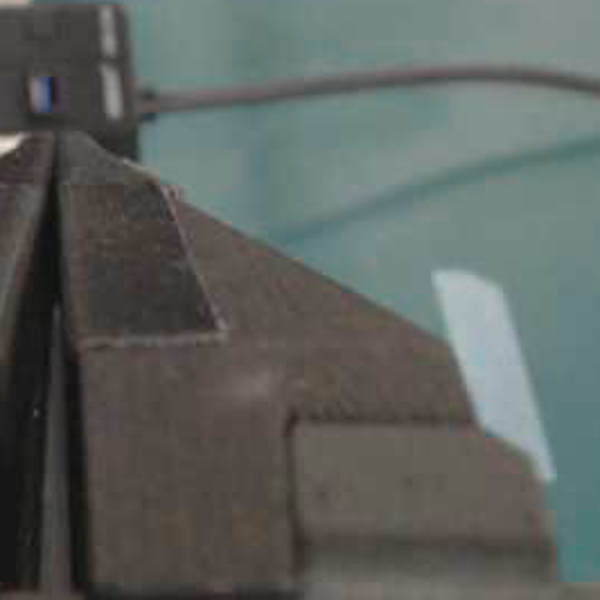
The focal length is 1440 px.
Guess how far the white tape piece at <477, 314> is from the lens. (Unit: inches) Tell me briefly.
Looks like 15.7 in.
